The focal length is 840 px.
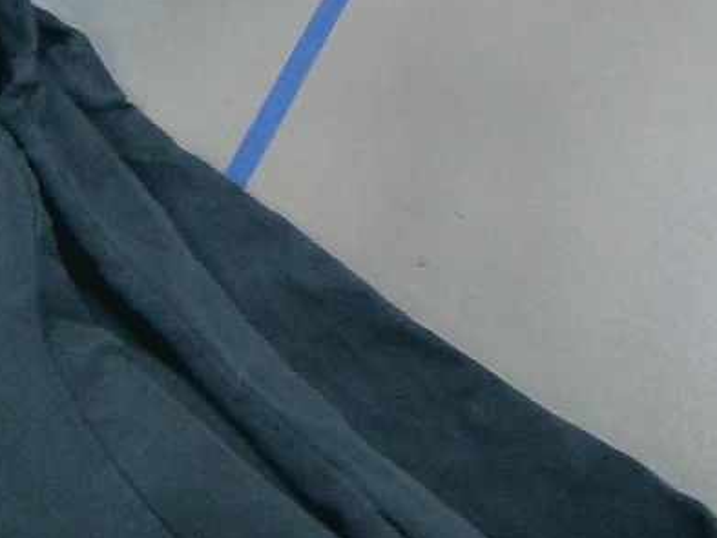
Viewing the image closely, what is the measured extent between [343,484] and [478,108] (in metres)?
0.140

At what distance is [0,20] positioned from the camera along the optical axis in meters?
0.301

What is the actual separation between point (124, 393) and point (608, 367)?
0.460 ft

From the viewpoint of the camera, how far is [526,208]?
274 millimetres

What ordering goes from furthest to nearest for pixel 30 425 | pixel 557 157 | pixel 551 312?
pixel 557 157 → pixel 551 312 → pixel 30 425

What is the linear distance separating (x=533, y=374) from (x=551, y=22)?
134mm

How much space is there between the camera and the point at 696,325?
0.251 m

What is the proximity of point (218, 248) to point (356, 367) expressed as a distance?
63 mm

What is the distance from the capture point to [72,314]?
0.850 feet

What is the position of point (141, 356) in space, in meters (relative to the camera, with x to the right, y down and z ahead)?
(-0.065, 0.026, 0.257)

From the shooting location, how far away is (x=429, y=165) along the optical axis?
28.7 centimetres

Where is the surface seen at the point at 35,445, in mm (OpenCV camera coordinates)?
(-86, 47, 231)

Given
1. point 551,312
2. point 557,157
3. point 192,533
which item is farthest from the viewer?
point 557,157

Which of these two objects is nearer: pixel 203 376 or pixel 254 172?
pixel 203 376

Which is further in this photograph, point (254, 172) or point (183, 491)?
point (254, 172)

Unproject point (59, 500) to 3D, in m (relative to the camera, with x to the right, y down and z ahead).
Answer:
(-0.077, 0.060, 0.224)

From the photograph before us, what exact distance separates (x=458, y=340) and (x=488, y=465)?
0.041 meters

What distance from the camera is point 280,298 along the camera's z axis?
0.266 metres

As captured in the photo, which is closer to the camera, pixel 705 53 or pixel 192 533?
pixel 192 533

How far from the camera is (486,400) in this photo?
0.245m

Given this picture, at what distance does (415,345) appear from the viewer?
0.254 m

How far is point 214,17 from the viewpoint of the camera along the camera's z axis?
0.328 meters

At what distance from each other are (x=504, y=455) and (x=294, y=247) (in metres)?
0.093
